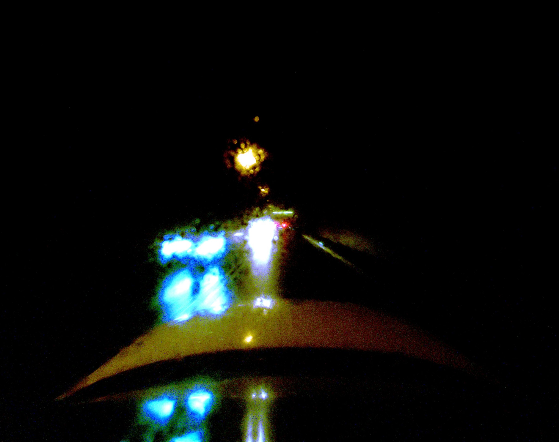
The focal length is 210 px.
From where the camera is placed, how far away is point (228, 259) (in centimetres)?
994

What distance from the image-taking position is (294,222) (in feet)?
253

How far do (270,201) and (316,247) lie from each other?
6529 cm

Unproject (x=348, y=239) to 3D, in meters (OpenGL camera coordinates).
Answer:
(3.47, -1.02, -11.16)

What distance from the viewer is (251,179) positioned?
57.1 ft

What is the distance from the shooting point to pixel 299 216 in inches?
3036

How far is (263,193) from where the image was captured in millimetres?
24434

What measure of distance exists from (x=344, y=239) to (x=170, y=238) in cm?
1023

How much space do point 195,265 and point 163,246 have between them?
3.36 metres

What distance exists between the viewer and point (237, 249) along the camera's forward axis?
10172 millimetres

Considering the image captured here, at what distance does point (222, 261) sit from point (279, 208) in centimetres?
6755

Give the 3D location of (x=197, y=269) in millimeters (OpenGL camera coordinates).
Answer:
(-3910, -2241, -9493)

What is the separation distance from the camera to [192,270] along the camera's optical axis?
9.32m

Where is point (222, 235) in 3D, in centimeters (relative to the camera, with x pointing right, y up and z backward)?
(-295, -76, -1004)

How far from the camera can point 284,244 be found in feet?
253

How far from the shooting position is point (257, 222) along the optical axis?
116 ft
